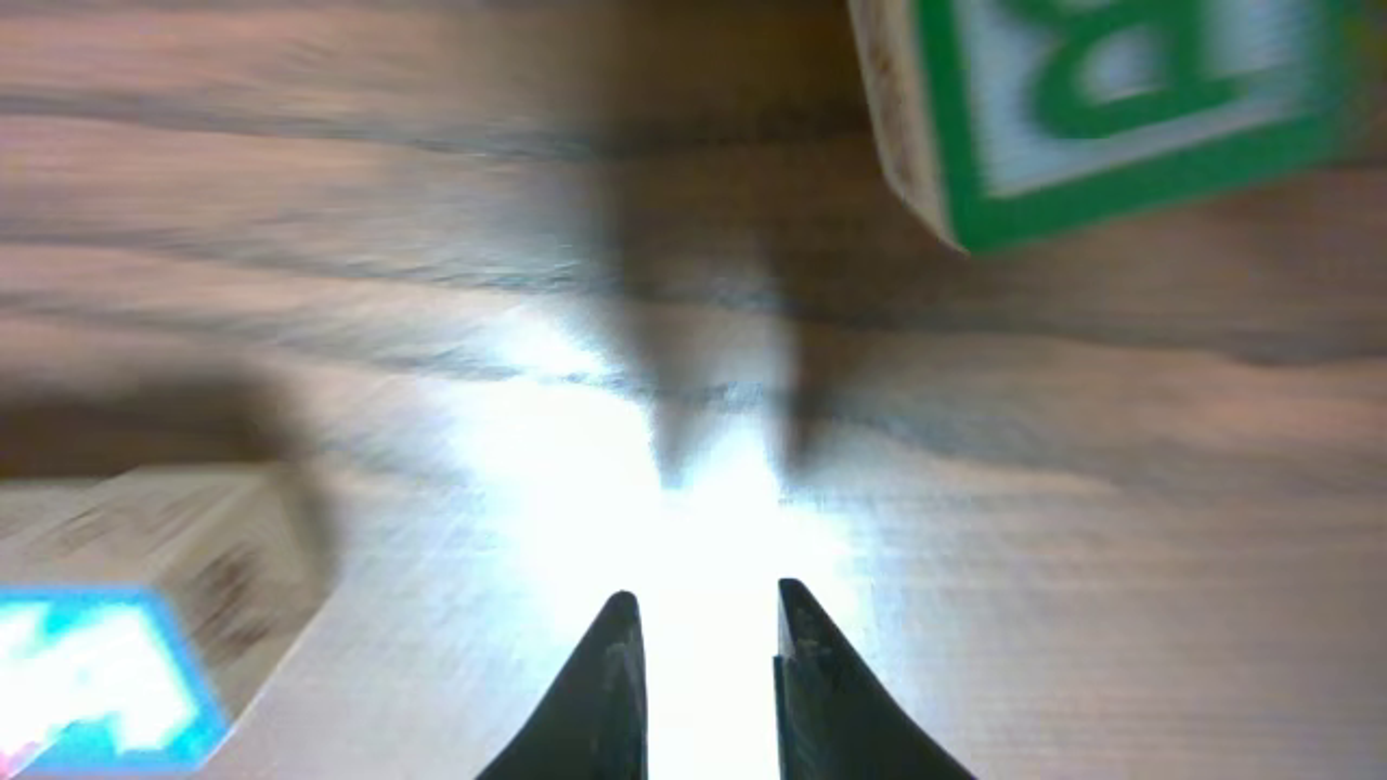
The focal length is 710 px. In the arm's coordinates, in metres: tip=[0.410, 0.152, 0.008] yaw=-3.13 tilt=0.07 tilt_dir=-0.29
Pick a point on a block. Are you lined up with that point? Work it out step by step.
Block: pixel (1071, 111)
Where the gripper would land: (694, 564)
Error right in the image ≈ 0.029 m
Error up in the image ≈ 0.068 m
Image right, in the arm's axes = (cos(yaw), sin(yaw)) = (cos(-3.13), sin(-3.13)) = (-1.000, -0.012)
Image up, in the arm's axes = (-sin(yaw), cos(yaw)) = (0.012, -1.000)
Move = error right · image right + error up · image up = 0.029 · (-1.000, -0.012) + 0.068 · (0.012, -1.000) = (-0.028, -0.068) m
New position = tip + move = (0.410, 0.152) + (-0.028, -0.068) = (0.382, 0.084) m
Length of the move = √((-0.028)² + (-0.068)²) = 0.074 m
Lined up (within 0.02 m)? 0.074 ≥ 0.02, so no
